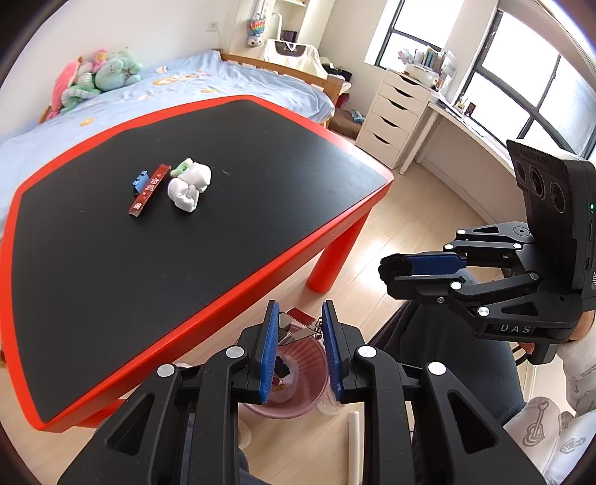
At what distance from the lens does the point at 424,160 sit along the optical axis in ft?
5.674

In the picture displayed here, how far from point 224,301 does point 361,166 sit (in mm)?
354

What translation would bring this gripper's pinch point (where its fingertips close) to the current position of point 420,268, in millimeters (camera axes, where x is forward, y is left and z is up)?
(28, -92, 23)

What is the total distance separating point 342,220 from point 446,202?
1.625 metres

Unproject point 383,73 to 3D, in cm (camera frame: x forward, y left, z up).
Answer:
(154.8, -76.6, 166.4)

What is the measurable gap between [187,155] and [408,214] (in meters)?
1.210

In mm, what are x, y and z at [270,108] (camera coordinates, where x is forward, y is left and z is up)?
(512, 80, 380)

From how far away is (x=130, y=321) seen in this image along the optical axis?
16.2 centimetres

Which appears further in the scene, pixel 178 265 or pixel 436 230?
pixel 436 230

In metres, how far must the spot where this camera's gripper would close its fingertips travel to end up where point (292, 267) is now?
0.138

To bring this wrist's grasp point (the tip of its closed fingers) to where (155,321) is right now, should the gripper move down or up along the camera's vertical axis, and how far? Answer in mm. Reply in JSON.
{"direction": "down", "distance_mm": 27}

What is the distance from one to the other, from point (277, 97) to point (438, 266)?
85.4 centimetres

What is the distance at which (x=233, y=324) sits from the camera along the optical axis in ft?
2.112

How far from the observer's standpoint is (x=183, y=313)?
0.602 feet

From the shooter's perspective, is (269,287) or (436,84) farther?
(436,84)

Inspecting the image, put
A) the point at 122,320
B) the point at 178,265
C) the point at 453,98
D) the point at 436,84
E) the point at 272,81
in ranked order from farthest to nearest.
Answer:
the point at 453,98 > the point at 436,84 > the point at 272,81 > the point at 178,265 > the point at 122,320

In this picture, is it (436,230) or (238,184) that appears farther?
(436,230)

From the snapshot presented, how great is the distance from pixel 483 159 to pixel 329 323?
84.32 inches

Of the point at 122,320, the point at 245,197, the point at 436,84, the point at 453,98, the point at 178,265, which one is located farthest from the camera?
the point at 453,98

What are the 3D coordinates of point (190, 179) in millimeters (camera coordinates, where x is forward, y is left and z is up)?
(239, 131, 86)

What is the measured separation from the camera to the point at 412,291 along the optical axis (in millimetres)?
142

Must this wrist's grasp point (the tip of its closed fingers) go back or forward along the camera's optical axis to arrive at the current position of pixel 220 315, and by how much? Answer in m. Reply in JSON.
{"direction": "forward", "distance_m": 0.074}

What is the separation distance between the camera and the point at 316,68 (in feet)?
4.450

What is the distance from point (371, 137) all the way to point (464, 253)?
1.605 metres

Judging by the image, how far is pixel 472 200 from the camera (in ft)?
5.226

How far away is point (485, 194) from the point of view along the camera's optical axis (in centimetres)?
149.5

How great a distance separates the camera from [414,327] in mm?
292
